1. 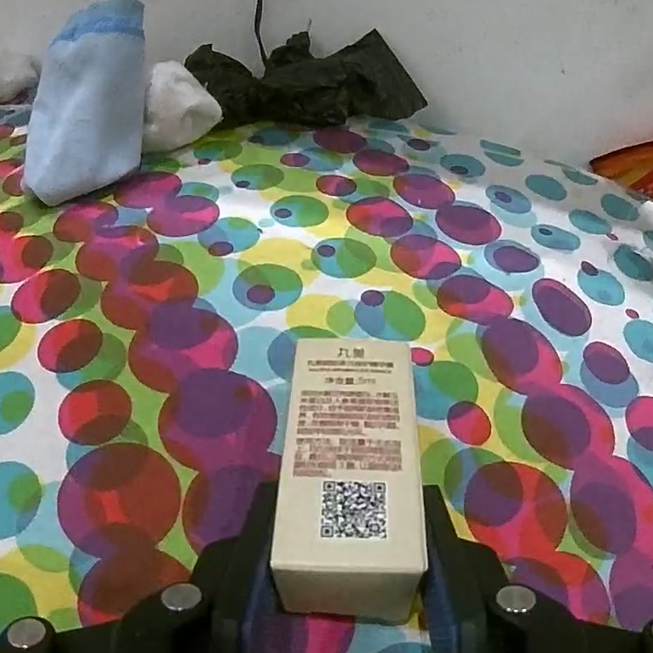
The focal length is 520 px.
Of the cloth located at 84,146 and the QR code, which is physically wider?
cloth
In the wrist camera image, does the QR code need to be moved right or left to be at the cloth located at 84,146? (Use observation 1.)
left
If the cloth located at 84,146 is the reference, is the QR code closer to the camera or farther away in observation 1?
closer
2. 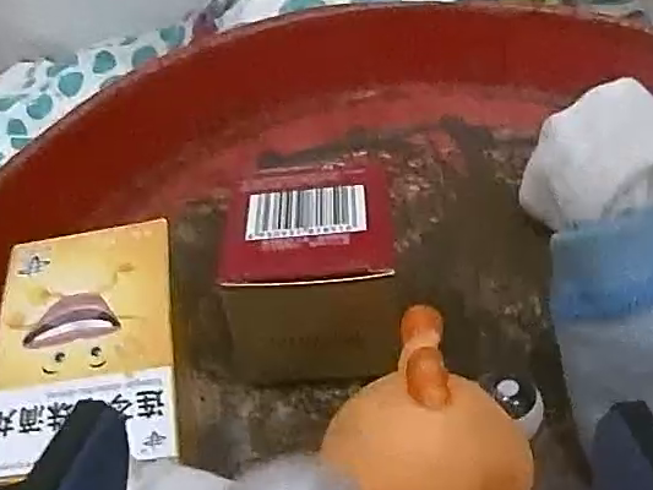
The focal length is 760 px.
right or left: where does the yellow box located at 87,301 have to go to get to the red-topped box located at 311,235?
right
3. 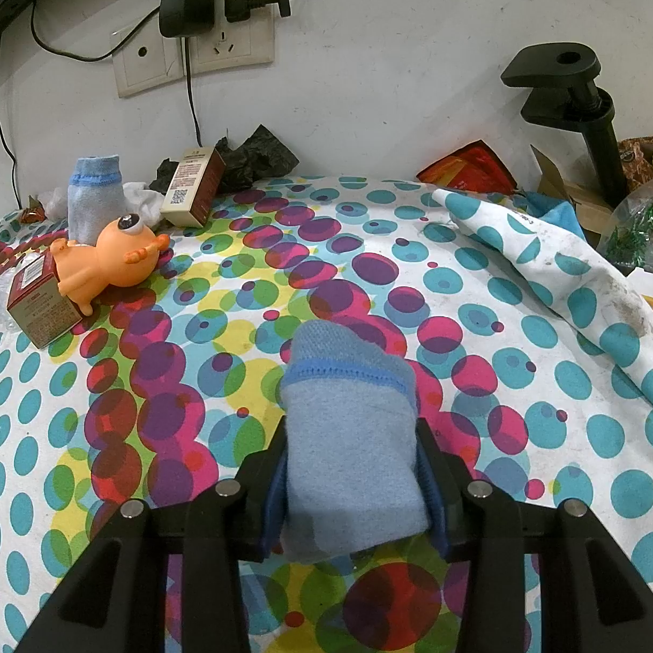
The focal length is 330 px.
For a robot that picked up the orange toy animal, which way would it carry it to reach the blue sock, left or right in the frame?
right
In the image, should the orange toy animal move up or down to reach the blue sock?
down
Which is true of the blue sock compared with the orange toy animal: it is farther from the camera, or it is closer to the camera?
closer
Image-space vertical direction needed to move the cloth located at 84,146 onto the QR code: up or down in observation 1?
down
